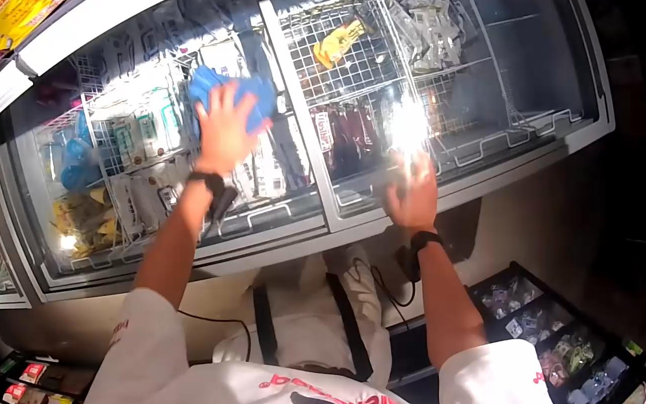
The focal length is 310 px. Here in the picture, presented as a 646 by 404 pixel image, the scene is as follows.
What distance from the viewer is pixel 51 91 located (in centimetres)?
68.6

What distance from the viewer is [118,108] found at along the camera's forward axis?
2.181 feet

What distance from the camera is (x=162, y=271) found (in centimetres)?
33.4

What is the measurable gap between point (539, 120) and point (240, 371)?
35.49 inches

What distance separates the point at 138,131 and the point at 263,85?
19.82 inches

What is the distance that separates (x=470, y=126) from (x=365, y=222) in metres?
0.602

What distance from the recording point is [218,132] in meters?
0.483

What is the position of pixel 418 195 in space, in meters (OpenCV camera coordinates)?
(0.181, -0.009, 0.563)

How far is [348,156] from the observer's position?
0.826 meters

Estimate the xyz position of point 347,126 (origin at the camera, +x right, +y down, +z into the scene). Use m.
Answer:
(0.069, -0.204, 0.818)

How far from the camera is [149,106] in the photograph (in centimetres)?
73.0

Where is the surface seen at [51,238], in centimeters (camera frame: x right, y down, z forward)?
(-80.3, 13.6, 65.4)

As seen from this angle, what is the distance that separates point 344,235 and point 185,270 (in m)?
0.317

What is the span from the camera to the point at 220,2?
620 millimetres

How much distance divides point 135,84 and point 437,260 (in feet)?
2.688

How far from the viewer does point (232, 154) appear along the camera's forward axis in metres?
0.495

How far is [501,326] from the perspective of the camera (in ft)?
4.035

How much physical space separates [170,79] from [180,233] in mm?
520
